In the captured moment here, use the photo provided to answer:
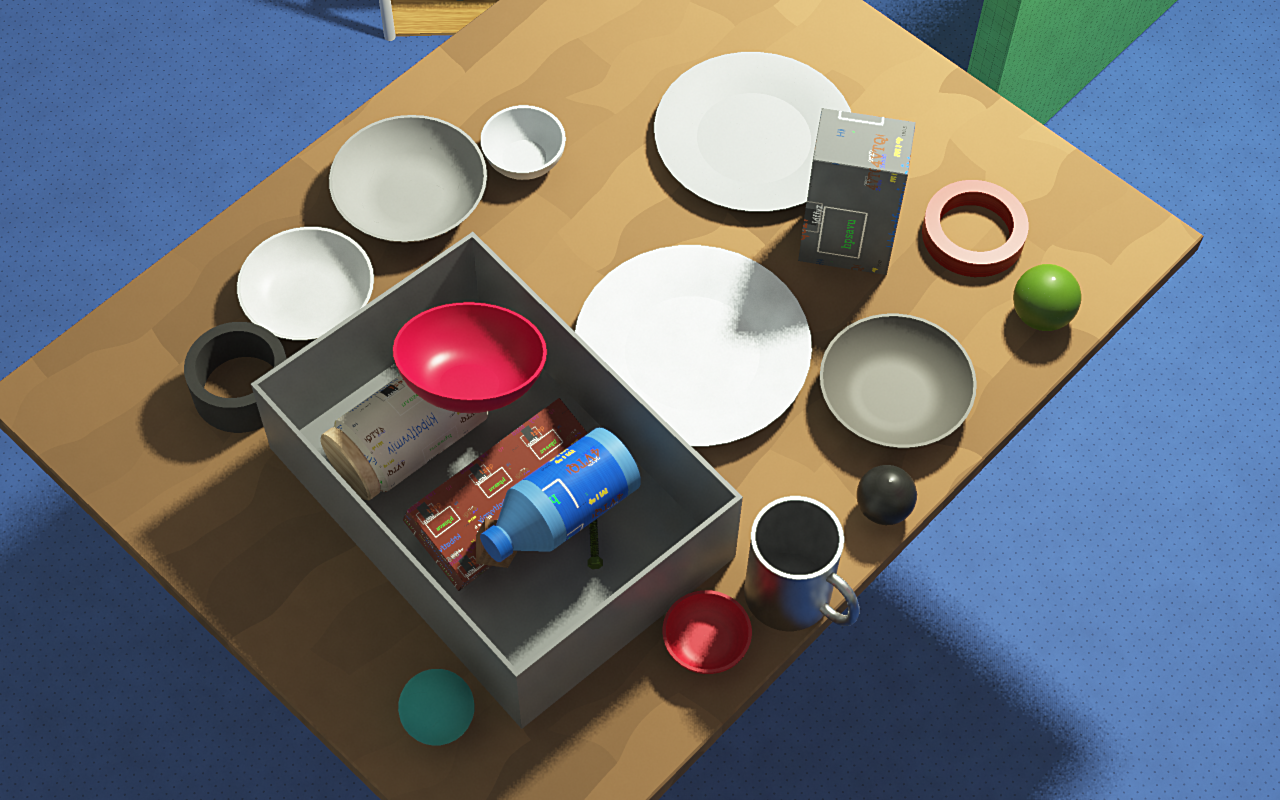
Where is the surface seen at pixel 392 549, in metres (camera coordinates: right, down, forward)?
(-0.219, 0.132, 1.757)

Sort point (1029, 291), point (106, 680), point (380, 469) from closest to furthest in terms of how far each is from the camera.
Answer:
point (380, 469)
point (1029, 291)
point (106, 680)

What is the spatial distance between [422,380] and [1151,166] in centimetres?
152.2

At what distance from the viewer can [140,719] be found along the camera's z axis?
2.503m

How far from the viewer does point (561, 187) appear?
2080mm

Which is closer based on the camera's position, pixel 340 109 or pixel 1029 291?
pixel 1029 291

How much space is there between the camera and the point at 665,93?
212.3 cm

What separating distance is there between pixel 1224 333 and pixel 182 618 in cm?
149.0

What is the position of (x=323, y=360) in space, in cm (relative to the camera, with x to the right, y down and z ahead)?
(-29.7, -3.7, 186.6)

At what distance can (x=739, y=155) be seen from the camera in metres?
2.100

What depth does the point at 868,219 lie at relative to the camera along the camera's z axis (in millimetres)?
1954

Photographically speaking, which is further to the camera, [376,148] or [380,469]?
[376,148]

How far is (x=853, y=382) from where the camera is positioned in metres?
1.958

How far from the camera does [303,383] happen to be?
1870 mm

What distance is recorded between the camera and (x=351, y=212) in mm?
2036

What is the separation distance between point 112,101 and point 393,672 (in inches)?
59.23

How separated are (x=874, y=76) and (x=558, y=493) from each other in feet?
2.237

